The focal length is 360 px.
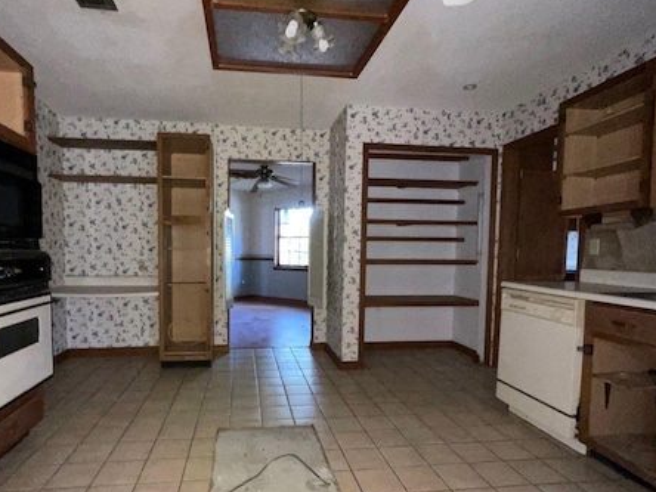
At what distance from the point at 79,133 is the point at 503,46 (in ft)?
12.7

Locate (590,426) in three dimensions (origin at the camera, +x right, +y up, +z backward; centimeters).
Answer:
(141, -100, -208)

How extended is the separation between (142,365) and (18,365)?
177 cm

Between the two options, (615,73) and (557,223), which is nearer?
(615,73)

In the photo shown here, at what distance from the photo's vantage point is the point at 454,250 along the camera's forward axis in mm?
4551

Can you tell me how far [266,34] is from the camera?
226 centimetres

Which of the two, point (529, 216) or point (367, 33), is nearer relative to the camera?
point (367, 33)

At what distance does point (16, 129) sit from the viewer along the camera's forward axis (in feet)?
6.36

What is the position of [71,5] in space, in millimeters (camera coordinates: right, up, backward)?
(-1412, 1305, -1942)

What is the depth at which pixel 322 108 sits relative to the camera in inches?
144

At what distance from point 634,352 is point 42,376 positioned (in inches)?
133

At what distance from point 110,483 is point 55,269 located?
8.58ft

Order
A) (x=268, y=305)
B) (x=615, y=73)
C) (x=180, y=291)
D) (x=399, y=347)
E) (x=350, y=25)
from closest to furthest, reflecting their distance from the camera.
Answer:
(x=350, y=25) → (x=615, y=73) → (x=180, y=291) → (x=399, y=347) → (x=268, y=305)

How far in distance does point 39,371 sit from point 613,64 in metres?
4.19

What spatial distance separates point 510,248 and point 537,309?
139 centimetres

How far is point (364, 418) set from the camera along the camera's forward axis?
245 centimetres

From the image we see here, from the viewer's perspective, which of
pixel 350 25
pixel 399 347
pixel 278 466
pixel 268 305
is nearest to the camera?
pixel 278 466

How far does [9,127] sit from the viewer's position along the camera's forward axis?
1.90 meters

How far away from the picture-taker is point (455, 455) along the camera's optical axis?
80.5 inches

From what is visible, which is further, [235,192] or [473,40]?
[235,192]

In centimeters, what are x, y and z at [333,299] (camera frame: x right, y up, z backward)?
(2, -59, -391)

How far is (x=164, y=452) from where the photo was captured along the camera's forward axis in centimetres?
187

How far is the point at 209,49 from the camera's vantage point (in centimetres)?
244
